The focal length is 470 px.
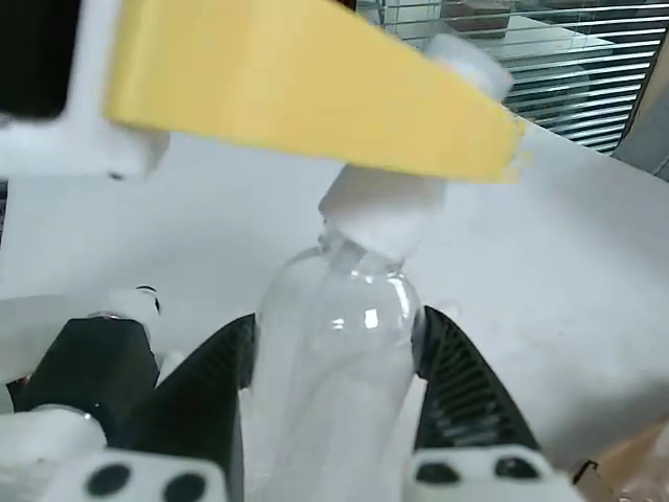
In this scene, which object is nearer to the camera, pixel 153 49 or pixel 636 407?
pixel 153 49

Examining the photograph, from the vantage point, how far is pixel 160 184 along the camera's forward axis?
474 mm

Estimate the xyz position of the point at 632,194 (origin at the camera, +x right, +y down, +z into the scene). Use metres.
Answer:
(0.295, -0.059, 0.485)

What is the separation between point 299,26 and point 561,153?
56.9 centimetres

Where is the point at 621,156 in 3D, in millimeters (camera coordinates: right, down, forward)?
(310, -106, 530)

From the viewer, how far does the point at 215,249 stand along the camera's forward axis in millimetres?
390

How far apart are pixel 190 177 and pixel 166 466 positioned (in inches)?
17.64

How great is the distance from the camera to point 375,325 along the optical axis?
117 mm

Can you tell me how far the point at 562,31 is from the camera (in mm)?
789

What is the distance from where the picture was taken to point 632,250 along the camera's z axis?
408 mm

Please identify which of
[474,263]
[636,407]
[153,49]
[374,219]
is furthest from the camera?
[474,263]

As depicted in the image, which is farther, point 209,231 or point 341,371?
point 209,231

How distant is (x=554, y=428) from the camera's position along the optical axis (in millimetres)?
273

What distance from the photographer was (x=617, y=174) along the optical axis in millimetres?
519

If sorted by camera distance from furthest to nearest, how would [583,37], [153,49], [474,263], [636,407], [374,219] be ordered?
1. [583,37]
2. [474,263]
3. [636,407]
4. [374,219]
5. [153,49]

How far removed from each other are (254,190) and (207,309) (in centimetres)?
16.6

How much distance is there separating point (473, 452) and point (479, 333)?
0.263 metres

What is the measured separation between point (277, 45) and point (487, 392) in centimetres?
7.6

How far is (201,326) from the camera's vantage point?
0.321 m

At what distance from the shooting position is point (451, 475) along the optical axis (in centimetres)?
7.5

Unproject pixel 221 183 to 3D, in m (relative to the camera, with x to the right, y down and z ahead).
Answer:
(-0.125, -0.068, 0.476)

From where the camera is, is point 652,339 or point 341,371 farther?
point 652,339

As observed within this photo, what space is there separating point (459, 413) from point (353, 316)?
0.115ft
